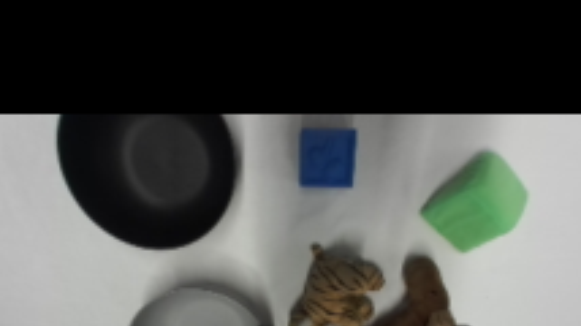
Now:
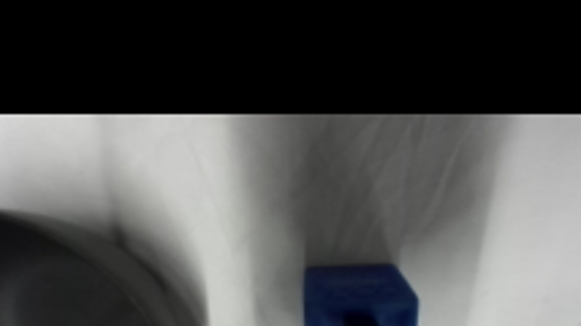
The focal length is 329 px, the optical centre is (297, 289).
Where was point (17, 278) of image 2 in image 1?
[135, 129]
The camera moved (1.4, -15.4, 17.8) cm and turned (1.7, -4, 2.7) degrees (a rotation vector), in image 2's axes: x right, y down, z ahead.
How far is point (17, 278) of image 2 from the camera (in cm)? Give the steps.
Same point in image 1: (135, 129)
Lens distortion: small
Without the rotation = (135, 129) rotated by (-1.7, 4, -2.7) degrees = (158, 153)
Parallax in x = 158 - 17 = 141 px
Pixels from centre = 158 - 297 = -139 px
Depth = (focal length · move right - pixels from centre · move ahead) / parallax = (329 · 1.4 - (-139) · 17.8) / 141 = (460.6 - (-2474.2)) / 141 = 2934.8 / 141 = 20.8 cm
